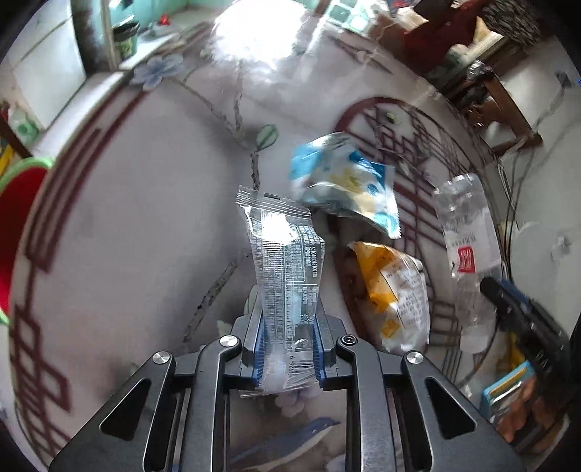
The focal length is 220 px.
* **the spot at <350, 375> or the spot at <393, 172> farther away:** the spot at <393, 172>
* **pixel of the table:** <127, 217>
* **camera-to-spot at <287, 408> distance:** 12.7cm
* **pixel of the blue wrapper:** <345, 185>
